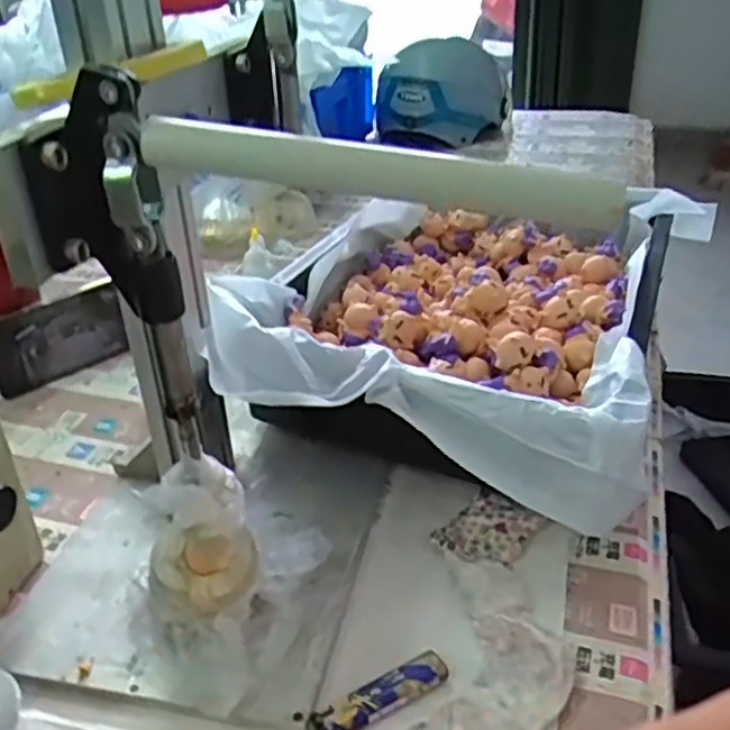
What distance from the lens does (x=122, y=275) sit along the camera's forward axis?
353 mm

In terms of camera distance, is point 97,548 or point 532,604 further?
point 97,548

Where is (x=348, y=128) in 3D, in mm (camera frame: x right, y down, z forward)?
(-29, -425, 1366)

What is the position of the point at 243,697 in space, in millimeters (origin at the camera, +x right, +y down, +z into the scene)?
(-67, 184, 420)

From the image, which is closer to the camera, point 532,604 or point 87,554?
point 532,604

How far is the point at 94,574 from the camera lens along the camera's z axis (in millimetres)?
506

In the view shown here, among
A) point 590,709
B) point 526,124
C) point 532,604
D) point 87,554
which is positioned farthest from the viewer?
point 526,124

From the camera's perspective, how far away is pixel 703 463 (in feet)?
2.96

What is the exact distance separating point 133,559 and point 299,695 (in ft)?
0.53

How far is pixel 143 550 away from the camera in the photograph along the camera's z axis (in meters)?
0.52

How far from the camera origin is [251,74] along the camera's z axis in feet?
1.66

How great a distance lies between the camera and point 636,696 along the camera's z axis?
1.405 ft

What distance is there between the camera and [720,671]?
598mm

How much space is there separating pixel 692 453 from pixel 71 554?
0.72m

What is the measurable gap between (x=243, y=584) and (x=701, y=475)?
2.111ft

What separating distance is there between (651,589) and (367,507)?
202 mm

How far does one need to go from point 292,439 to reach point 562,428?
22.0 cm

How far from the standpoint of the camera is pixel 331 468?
1.939ft

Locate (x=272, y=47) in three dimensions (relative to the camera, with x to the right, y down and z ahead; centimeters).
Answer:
(-6.2, -21.3, 50.9)

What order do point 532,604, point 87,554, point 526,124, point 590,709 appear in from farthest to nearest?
point 526,124
point 87,554
point 532,604
point 590,709

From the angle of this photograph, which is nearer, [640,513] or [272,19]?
[272,19]

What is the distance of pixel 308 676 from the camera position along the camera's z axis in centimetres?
43.1

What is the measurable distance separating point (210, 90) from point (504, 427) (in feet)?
0.94
